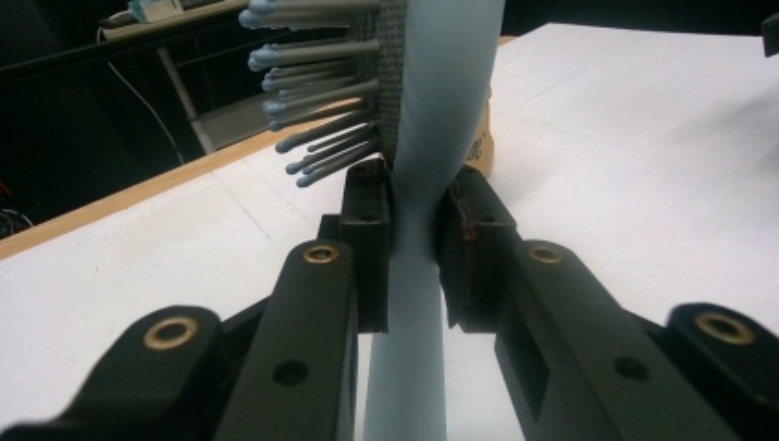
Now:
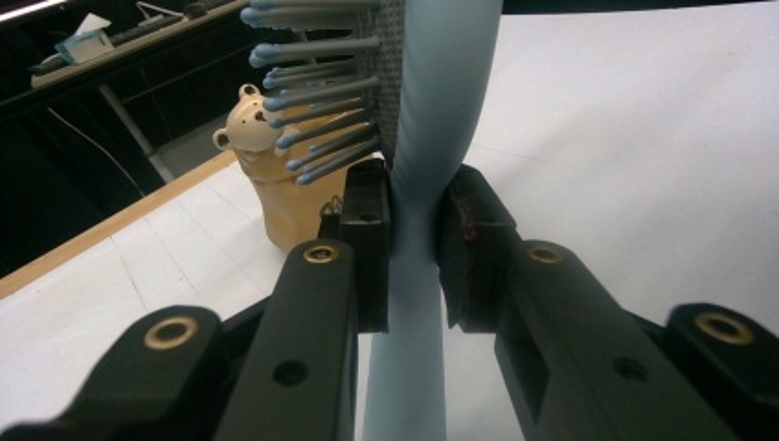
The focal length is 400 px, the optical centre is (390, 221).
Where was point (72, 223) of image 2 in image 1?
[112, 176]
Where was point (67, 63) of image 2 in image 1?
[136, 21]
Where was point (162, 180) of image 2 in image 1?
[202, 147]
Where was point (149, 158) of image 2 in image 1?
[192, 123]
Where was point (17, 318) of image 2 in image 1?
[139, 227]
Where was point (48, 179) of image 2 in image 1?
[98, 130]
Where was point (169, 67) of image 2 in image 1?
[223, 38]
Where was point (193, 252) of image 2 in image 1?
[301, 189]
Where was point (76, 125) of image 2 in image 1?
[129, 83]
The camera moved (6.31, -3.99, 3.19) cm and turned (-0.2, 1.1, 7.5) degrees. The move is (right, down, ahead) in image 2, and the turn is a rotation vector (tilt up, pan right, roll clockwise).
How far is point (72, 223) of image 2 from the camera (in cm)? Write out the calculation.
In image 1: (112, 176)
Lens distortion: small
Corrected for the turn = (112, 176) rotated by (0.2, -1.1, -7.5) degrees = (97, 212)
Disparity in x = 97 - 72 = 25 px
Pixels from centre = 97 - 390 = -293 px
Depth = (focal length * move right - pixels from centre * move ahead) / disparity = (400 * 6.31 - (-293) * 3.19) / 25 = (2524 - (-934.67)) / 25 = 3458.67 / 25 = 138.3 cm
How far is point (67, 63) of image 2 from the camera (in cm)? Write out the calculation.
In image 1: (136, 21)
Lens distortion: small
Corrected for the turn = (136, 21) rotated by (0.2, -1.1, -7.5) degrees = (100, 53)
Disparity in x = 100 - 67 = 33 px
Pixels from centre = 100 - 390 = -290 px
Depth = (focal length * move right - pixels from centre * move ahead) / disparity = (400 * 6.31 - (-290) * 3.19) / 33 = (2524 - (-925.1)) / 33 = 3449.1 / 33 = 104.5 cm
